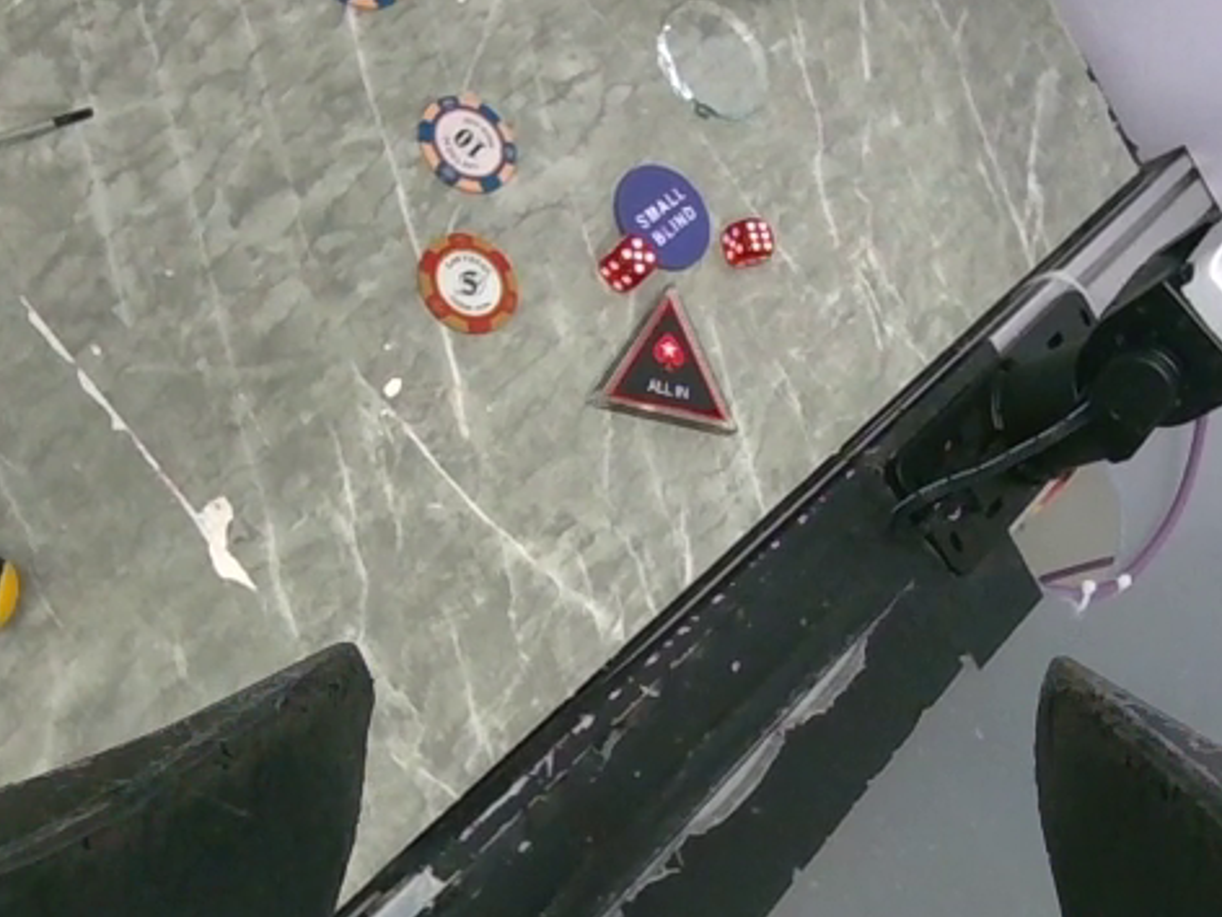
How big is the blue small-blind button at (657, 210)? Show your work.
Actual span: about 4.8 cm
Edges: (632, 172), (694, 264)
Span in pixels = sqrt((694 - 632)^2 + (264 - 172)^2) = 111 px
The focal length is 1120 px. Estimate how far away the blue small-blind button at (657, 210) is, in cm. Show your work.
Distance = focal length * actual span / span in pixels = 1120 * 4.8 / 111 = 48.4 cm
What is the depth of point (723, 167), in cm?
52.3
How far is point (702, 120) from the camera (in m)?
0.520
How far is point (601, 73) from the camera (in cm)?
49.2
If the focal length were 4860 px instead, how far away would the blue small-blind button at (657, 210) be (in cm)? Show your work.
Distance = focal length * actual span / span in pixels = 4860 * 4.8 / 111 = 210.2 cm
